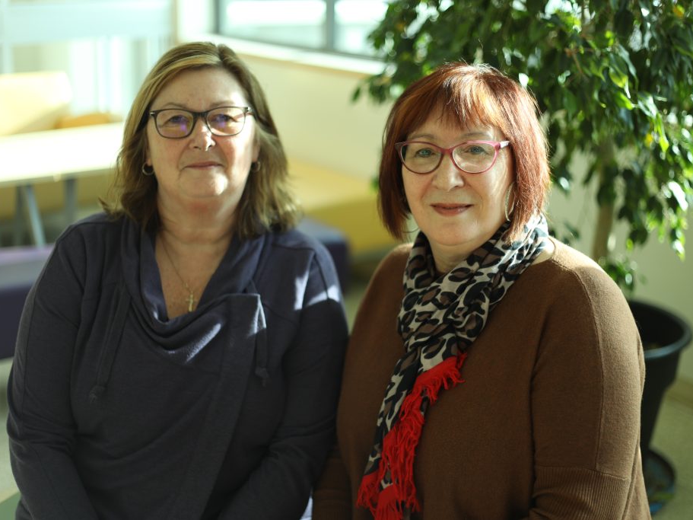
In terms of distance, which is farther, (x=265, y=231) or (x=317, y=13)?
(x=317, y=13)

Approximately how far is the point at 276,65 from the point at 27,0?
175 cm

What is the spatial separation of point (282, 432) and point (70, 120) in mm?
3921

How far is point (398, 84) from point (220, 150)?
2.91 feet

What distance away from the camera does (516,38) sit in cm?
204

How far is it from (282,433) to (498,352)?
491 millimetres

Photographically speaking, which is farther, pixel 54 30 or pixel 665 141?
pixel 54 30

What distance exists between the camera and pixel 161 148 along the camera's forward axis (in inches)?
68.3

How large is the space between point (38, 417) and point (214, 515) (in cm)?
37

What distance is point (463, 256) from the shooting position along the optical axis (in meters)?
1.55

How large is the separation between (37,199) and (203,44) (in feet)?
11.4

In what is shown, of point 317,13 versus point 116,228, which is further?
point 317,13

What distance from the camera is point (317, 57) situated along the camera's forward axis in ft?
18.3

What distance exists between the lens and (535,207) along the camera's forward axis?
1498 mm

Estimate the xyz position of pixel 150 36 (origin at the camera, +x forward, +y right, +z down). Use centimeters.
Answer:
(660, -141, -160)

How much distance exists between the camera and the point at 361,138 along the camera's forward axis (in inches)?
198

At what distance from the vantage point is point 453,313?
1487 mm

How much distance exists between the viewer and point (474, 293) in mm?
1464

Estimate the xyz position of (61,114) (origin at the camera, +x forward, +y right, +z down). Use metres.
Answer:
(5.36, -1.66, -0.85)

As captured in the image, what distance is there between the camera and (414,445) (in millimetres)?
1492

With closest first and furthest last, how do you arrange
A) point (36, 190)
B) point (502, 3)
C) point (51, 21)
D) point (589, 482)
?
point (589, 482) → point (502, 3) → point (36, 190) → point (51, 21)

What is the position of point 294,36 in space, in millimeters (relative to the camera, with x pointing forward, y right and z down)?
(6102, -349, -1484)

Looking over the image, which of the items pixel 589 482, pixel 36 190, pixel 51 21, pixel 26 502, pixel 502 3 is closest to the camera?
pixel 589 482
